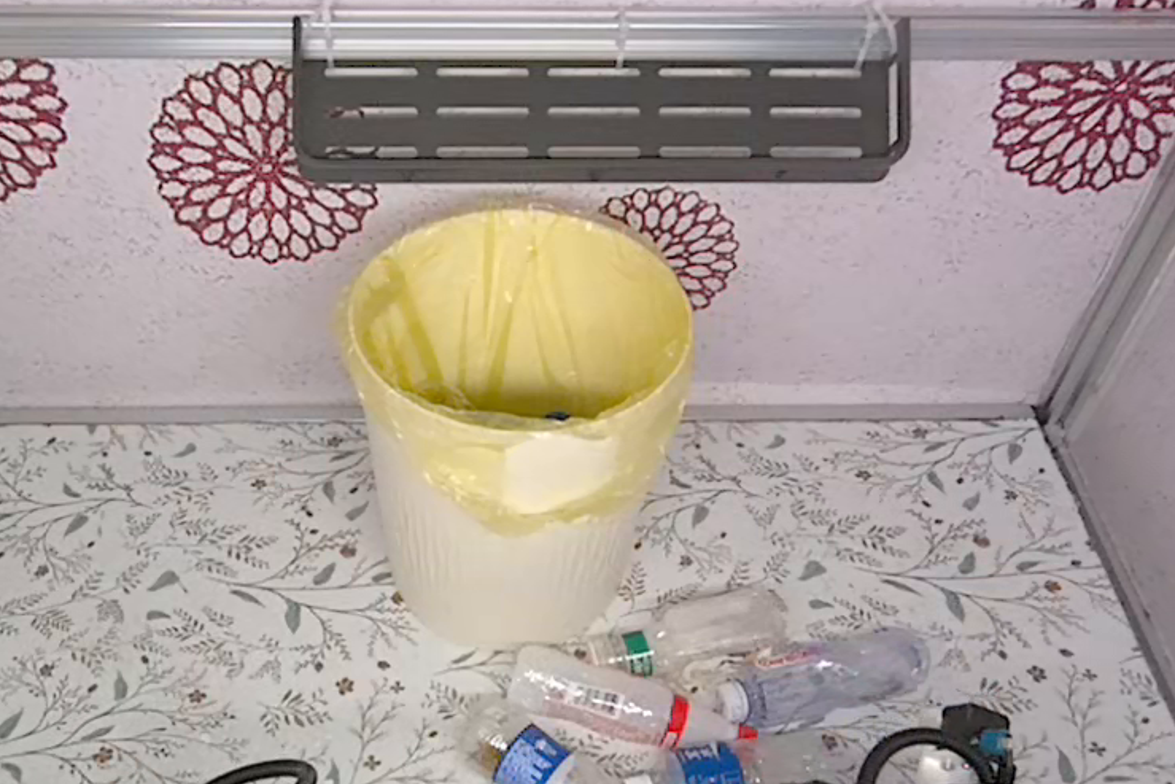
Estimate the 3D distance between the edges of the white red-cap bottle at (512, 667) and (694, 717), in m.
0.153
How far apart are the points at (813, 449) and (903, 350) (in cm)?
15.0
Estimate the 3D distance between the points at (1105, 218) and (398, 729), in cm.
81.0
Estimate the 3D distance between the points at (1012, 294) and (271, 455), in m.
0.759
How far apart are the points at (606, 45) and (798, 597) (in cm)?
51.3
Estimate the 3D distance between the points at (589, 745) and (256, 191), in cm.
57.6
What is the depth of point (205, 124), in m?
1.027
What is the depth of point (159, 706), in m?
1.022
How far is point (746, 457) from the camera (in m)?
1.205
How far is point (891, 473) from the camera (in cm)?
119.3
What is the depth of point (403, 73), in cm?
95.2
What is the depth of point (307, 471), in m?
1.189
